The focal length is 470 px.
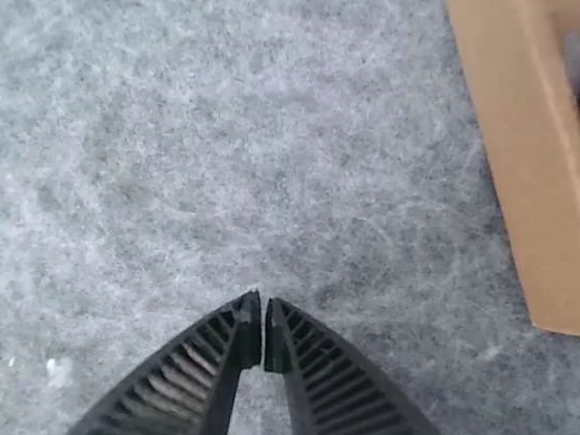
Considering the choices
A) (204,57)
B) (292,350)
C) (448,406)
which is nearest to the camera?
(292,350)

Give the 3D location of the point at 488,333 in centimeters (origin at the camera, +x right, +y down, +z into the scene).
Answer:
(5.8, 3.4, 13.7)

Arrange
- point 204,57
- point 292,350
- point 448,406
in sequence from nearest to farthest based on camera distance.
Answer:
point 292,350 → point 448,406 → point 204,57

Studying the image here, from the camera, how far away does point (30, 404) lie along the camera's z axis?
14.2 cm

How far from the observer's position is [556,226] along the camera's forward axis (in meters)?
0.11

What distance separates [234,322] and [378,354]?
1.85 inches

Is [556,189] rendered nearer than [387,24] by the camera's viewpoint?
Yes

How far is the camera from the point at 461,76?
149 mm

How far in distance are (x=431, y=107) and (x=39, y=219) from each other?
12.8 cm

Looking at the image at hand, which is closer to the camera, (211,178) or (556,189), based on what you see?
(556,189)

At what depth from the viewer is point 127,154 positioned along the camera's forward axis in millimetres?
153

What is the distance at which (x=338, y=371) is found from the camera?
100mm

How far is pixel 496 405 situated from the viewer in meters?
0.13

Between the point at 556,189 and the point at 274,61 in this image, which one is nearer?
the point at 556,189

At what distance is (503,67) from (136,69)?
0.365ft

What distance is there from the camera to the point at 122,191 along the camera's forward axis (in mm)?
151

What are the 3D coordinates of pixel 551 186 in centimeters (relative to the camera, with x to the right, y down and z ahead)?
(6.0, -0.7, 10.8)

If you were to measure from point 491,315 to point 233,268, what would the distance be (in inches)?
3.06

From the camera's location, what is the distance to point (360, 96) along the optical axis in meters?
0.15

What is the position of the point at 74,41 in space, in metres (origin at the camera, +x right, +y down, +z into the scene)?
(-0.071, -0.058, 0.161)

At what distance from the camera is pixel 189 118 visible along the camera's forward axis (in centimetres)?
15.4

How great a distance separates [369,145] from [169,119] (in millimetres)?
64

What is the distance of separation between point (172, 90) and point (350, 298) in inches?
3.44
